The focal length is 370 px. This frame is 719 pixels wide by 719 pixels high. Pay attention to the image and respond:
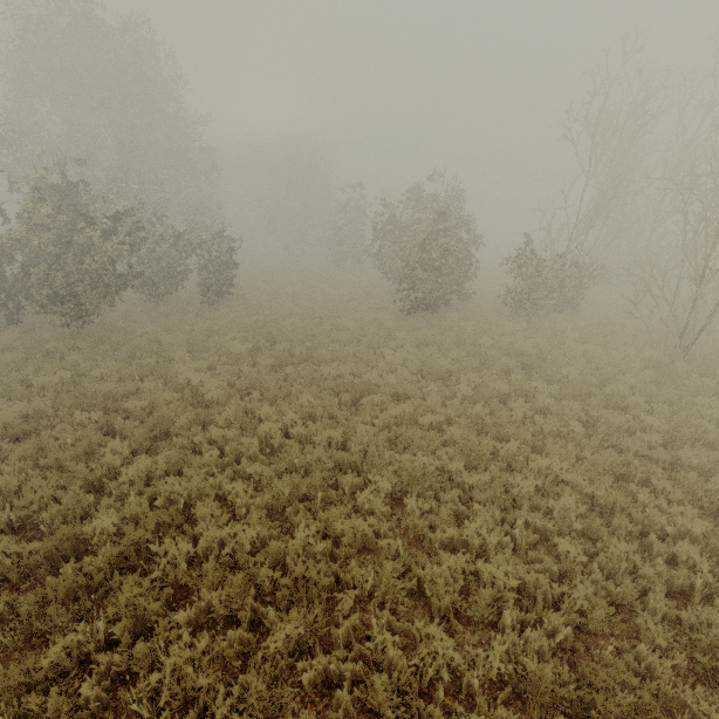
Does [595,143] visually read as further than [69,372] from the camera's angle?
Yes

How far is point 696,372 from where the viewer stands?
12.2 metres

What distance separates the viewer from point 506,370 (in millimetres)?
12362

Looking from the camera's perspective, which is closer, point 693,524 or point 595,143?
point 693,524

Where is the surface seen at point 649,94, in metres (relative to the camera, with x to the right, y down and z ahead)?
(15.34, -14.02, 20.01)

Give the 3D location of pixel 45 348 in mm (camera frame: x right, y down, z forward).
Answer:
(-11004, -380, 13162)

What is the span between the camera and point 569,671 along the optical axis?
4235mm

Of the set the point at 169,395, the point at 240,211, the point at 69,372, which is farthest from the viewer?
the point at 240,211

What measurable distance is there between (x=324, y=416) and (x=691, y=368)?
1208 cm

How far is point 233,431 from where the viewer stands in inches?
317

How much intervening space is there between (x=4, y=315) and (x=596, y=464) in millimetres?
21060

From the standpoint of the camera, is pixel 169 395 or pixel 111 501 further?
pixel 169 395

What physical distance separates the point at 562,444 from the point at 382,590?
18.2 feet

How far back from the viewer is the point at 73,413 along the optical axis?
9401 millimetres

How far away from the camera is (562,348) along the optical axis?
1450cm

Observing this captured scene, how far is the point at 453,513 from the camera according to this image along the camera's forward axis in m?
6.49

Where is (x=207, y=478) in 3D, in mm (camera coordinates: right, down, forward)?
(-2803, 2202, 6904)

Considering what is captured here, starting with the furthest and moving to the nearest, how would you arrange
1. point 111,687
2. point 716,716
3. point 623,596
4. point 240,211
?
1. point 240,211
2. point 623,596
3. point 111,687
4. point 716,716

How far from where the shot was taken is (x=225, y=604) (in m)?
4.62

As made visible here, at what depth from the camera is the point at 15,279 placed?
16.3 m

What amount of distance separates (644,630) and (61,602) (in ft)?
23.5

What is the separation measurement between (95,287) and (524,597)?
16679mm

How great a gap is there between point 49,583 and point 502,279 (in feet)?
100
